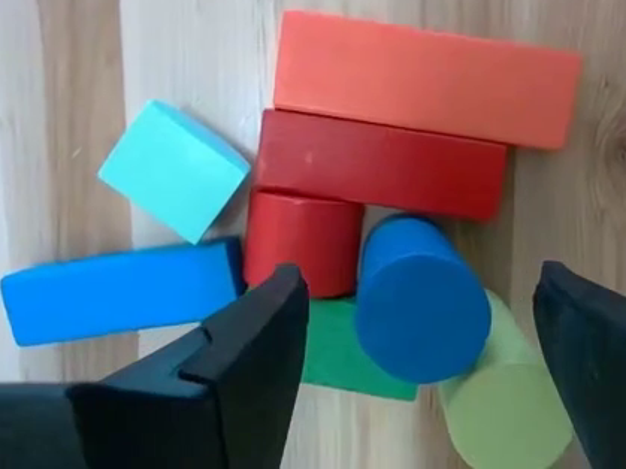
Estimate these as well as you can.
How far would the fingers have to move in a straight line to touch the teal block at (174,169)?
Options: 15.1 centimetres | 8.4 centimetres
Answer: 8.4 centimetres
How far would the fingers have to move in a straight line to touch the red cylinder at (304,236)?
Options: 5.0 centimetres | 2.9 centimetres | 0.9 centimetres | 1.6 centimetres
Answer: 5.0 centimetres
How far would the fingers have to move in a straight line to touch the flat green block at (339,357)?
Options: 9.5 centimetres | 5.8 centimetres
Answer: 5.8 centimetres
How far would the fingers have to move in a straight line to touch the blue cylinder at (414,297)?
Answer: 0.3 centimetres
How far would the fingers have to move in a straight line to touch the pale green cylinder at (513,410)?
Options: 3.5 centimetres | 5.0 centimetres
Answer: 3.5 centimetres
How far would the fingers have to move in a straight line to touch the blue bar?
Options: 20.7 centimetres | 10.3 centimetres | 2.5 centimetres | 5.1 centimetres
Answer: 10.3 centimetres
